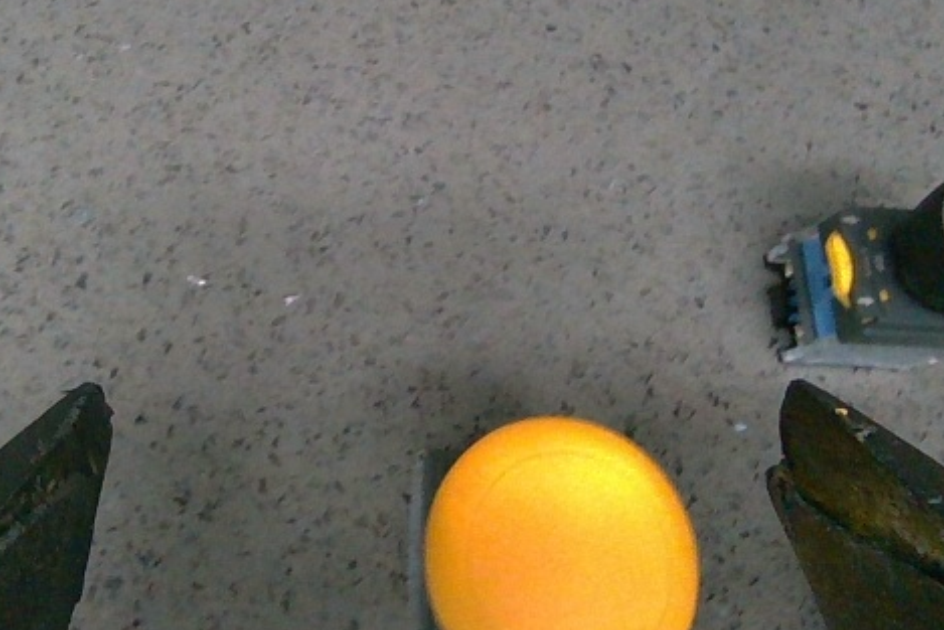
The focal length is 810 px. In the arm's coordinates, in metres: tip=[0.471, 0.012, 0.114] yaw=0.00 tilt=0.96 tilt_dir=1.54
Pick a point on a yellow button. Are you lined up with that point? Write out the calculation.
Yellow button: pixel (562, 554)
Going straight down, the gripper lands at: (375, 482)
Error right in the picture ≈ 0.019 m
Error up in the picture ≈ -0.017 m
Picture right, in the arm's axes = (cos(yaw), sin(yaw)) = (cos(0.00), sin(0.00)) = (1.000, 0.000)
Picture up, in the arm's axes = (-sin(yaw), cos(yaw)) = (0.000, 1.000)
Move = error right * picture right + error up * picture up = 0.019 * (1.000, 0.000) + (-0.017) * (0.000, 1.000) = (0.019, -0.017) m
New position = tip + move = (0.471, 0.012) + (0.019, -0.017) = (0.490, -0.005) m
Distance to move = sqrt(0.019^2 + (-0.017)^2) = 0.025 m
Lined up (within 0.02 m)? 0.025 >= 0.02, so no
